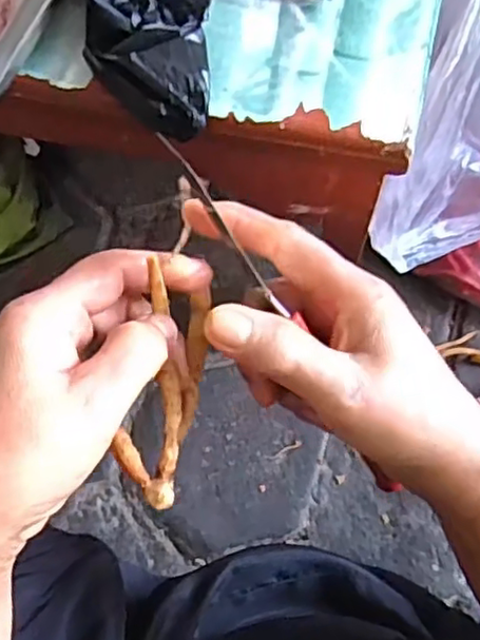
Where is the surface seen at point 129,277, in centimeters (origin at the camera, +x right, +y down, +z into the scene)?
(-4.5, -1.6, 27.8)

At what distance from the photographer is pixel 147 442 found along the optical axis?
709 mm

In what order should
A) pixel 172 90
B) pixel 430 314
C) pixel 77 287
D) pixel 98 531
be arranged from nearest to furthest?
pixel 77 287 → pixel 172 90 → pixel 98 531 → pixel 430 314

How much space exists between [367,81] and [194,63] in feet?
0.35

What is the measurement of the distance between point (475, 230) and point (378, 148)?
278 millimetres

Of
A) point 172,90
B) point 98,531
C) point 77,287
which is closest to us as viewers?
point 77,287

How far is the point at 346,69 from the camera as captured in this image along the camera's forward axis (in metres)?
0.44

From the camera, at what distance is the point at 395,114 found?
0.43m

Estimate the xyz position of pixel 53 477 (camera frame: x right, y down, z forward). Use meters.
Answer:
(-0.064, 0.054, 0.229)

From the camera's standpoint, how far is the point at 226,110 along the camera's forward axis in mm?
435

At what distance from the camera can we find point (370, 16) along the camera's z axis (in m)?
0.45

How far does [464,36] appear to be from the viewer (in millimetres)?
512

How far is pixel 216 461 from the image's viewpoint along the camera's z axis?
0.70 m

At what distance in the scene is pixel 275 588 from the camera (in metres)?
0.43

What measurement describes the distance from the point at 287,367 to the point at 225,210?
2.95 inches

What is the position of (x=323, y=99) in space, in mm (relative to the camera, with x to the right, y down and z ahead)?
(51, -133, 434)

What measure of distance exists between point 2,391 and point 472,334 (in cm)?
58.2

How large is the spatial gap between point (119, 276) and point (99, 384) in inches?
2.00

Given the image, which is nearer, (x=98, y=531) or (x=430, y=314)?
(x=98, y=531)

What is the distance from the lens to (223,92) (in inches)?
17.29

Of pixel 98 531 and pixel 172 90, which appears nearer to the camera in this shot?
pixel 172 90

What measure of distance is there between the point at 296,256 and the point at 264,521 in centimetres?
46.4
